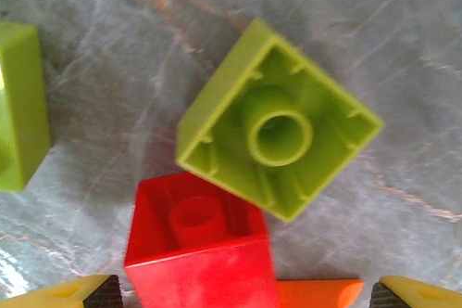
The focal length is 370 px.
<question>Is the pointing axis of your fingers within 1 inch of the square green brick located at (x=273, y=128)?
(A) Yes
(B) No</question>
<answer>(B) No</answer>
